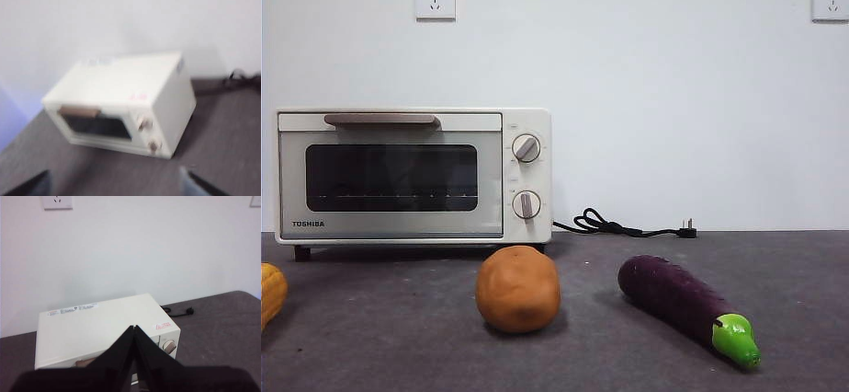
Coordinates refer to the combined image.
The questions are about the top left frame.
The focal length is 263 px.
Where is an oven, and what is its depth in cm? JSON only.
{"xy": [123, 102], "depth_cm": 58.0}
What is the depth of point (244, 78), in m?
0.771
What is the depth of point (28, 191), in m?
0.102
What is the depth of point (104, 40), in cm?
93.8
